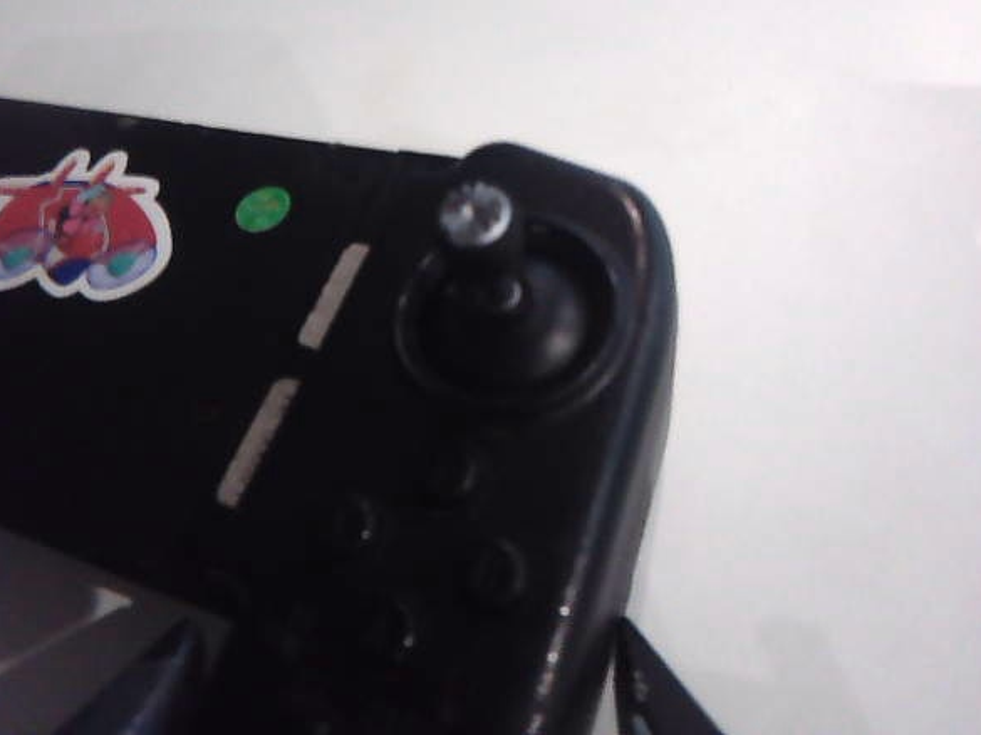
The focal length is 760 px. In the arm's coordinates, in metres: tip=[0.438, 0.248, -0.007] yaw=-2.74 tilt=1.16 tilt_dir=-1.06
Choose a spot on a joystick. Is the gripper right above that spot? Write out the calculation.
Joystick: pixel (477, 218)
Where the gripper would land: (404, 626)
Offset right in the picture ~ 0.017 m
Offset up in the picture ~ 0.033 m
Picture right, in the arm's axes = (cos(yaw), sin(yaw)) = (cos(-2.74), sin(-2.74)) = (-0.920, -0.391)
Picture up, in the arm's axes = (-sin(yaw), cos(yaw)) = (0.391, -0.920)
Move = offset right * picture right + offset up * picture up = 0.017 * (-0.920, -0.391) + 0.033 * (0.391, -0.920) = (-0.003, -0.037) m
Goal = tip + move = (0.438, 0.248) + (-0.003, -0.037) = (0.435, 0.211) m
Length of the move = sqrt((-0.003)**2 + (-0.037)**2) = 0.037 m
Lined up (within 0.02 m)? 0.037 >= 0.02, so no
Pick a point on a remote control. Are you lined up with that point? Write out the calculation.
Remote control: pixel (265, 433)
Where the gripper would land: (404, 626)
Offset right in the picture ~ -0.018 m
Offset up in the picture ~ 0.024 m
Picture right, in the arm's axes = (cos(yaw), sin(yaw)) = (cos(-2.74), sin(-2.74)) = (-0.920, -0.391)
Picture up, in the arm's axes = (-sin(yaw), cos(yaw)) = (0.391, -0.920)
Move = offset right * picture right + offset up * picture up = -0.018 * (-0.920, -0.391) + 0.024 * (0.391, -0.920) = (0.026, -0.015) m
Goal = tip + move = (0.438, 0.248) + (0.026, -0.015) = (0.464, 0.233) m
Length of the move = sqrt(0.026**2 + (-0.015)**2) = 0.030 m
Lined up (within 0.02 m)? 0.030 >= 0.02, so no
